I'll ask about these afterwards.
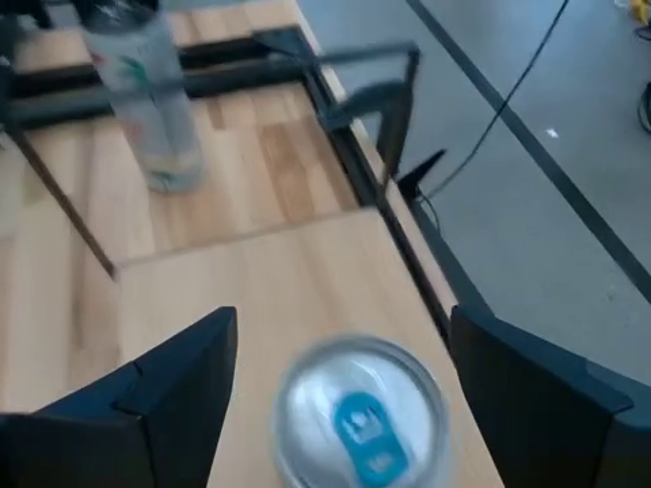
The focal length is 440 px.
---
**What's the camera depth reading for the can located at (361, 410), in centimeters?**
12.8

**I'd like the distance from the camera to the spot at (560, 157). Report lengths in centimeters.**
167.5

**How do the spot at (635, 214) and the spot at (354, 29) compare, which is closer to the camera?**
spot at (635, 214)

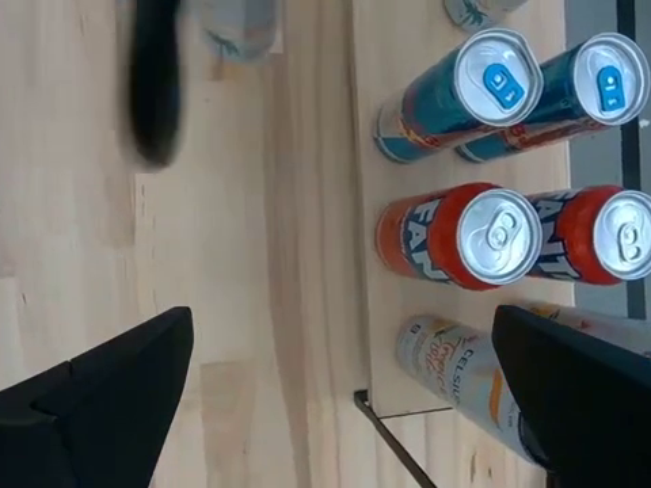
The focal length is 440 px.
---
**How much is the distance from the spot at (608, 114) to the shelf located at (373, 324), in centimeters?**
21.8

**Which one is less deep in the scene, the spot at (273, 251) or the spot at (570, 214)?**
spot at (570, 214)

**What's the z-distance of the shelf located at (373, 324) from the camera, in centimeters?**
36.9

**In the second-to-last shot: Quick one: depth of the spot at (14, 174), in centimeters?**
40.5

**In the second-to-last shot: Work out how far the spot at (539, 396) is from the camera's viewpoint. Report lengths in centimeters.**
7.4

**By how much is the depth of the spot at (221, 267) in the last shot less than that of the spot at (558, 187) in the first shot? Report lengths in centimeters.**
121.1

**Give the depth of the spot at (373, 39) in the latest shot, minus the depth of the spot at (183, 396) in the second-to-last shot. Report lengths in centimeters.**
29.3

